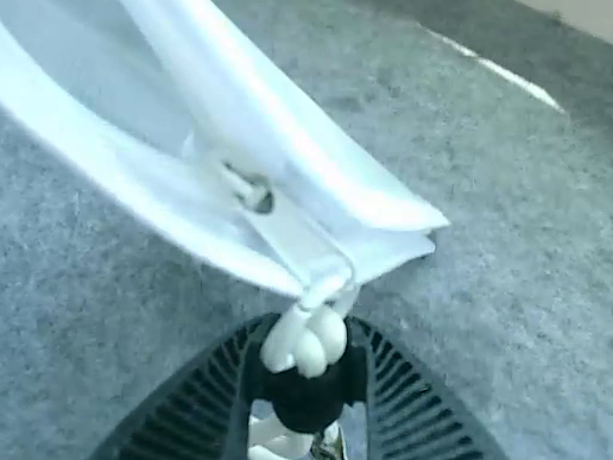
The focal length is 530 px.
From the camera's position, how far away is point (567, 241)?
26.8 cm

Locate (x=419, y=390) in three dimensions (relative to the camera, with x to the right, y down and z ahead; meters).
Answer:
(0.021, 0.029, 0.097)

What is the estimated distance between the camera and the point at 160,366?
22.1 cm

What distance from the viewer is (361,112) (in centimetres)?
32.7

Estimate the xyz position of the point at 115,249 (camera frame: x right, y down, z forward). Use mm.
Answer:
(-89, 9, 257)

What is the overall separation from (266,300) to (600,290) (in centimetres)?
15.9

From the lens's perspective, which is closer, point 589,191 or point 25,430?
point 25,430

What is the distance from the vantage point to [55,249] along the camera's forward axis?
25.6cm

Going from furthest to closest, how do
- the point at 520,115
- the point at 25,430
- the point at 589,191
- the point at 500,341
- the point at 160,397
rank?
the point at 520,115 → the point at 589,191 → the point at 500,341 → the point at 25,430 → the point at 160,397

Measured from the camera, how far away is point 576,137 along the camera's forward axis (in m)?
0.319

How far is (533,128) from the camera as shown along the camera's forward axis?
0.323m

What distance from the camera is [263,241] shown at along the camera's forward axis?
0.389ft

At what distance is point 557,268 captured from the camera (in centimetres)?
25.8

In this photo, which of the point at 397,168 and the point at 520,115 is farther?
the point at 520,115

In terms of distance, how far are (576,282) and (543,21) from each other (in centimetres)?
24.5

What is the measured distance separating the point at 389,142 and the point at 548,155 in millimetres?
94

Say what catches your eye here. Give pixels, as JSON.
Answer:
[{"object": "zip-pull cord", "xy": [321, 296]}]

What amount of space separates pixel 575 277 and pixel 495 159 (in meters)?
0.084
